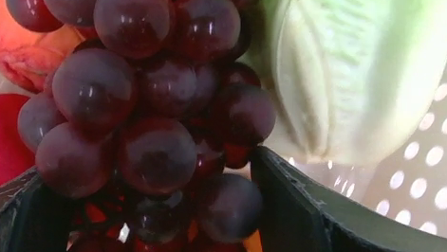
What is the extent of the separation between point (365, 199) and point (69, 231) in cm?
15.1

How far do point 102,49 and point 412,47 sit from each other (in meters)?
0.095

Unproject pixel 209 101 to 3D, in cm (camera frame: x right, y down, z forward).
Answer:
(-0.5, -0.7, 12.6)

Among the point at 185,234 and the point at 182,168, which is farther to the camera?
the point at 185,234

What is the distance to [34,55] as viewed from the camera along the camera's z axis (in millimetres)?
139

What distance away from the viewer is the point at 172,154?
10.5cm

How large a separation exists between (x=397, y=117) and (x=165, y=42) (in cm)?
8.4

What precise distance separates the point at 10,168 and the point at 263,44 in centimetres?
9.5

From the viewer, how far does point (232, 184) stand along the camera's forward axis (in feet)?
0.395

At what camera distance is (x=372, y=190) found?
216 mm

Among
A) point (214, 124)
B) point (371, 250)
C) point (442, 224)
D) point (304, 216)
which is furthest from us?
point (442, 224)

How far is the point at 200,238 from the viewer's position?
128mm

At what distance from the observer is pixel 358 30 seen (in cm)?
12.8

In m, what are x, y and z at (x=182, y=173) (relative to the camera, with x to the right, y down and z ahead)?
(-0.011, 0.012, 0.107)

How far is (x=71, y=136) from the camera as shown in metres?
0.102

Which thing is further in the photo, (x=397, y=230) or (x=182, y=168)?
(x=182, y=168)

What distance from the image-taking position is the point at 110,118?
102 mm

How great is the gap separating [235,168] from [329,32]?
5.2cm

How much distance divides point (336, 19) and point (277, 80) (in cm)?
2.6

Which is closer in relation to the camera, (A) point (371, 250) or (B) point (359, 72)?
(A) point (371, 250)

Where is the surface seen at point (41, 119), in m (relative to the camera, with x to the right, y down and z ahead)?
(-0.052, -0.002, 0.112)

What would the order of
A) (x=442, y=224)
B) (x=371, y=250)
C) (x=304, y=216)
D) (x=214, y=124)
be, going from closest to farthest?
(x=371, y=250) < (x=304, y=216) < (x=214, y=124) < (x=442, y=224)

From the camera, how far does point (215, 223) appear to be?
0.117 m
